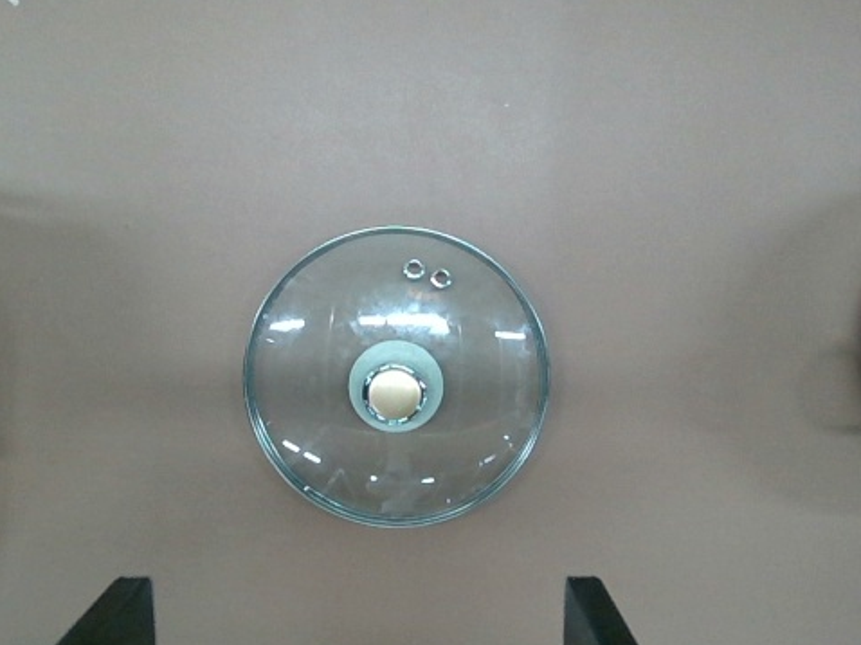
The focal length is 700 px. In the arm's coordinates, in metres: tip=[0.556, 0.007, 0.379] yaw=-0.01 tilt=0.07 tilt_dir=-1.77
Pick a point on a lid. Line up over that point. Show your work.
Lid: at (397, 355)
Where the gripper would land: (399, 329)
Error right in the image ≈ -0.001 m
Error up in the image ≈ -0.014 m
Image right, in the arm's axes = (cos(yaw), sin(yaw)) = (cos(-0.01), sin(-0.01)) = (1.000, -0.010)
Image up, in the arm's axes = (-sin(yaw), cos(yaw)) = (0.010, 1.000)
Move = error right · image right + error up · image up = -0.001 · (1.000, -0.010) + (-0.014) · (0.010, 1.000) = (-0.001, -0.014) m
Target = tip + move = (0.556, 0.007) + (-0.001, -0.014) = (0.555, -0.007) m
Distance to move = √((-0.001)² + (-0.014)²) = 0.014 m
Lined up already (within 0.02 m)? 0.014 < 0.02, so yes
